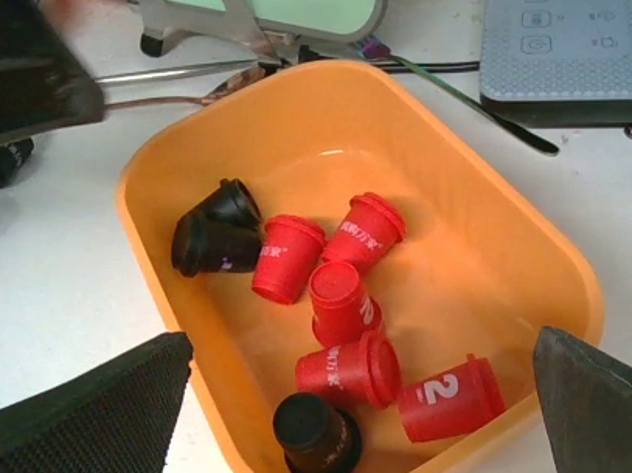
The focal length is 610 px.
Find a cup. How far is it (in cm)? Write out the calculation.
Position in the image: (455, 402)
Endpoints: (404, 428), (496, 380)
Size in pixels = √((496 - 404)² + (428 - 380)²) = 104 px
Physical size ≈ 4.5 cm
Depth = focal length × physical size / size in pixels = 610 × 4.5 / 104 = 26.4 cm
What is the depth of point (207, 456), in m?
0.295
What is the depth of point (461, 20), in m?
0.467
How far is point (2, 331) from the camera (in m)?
0.363
